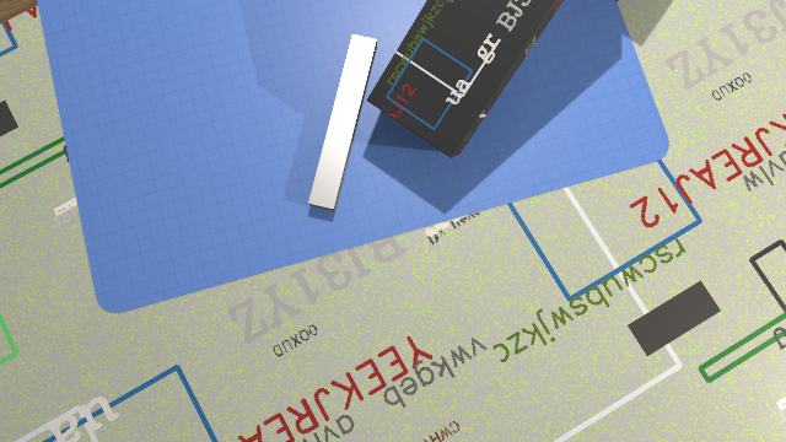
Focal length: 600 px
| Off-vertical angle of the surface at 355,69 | 90° |
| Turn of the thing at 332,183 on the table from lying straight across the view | 77° |
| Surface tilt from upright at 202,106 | 90° |
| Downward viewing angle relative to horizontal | 80° |
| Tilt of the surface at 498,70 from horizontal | 24° |
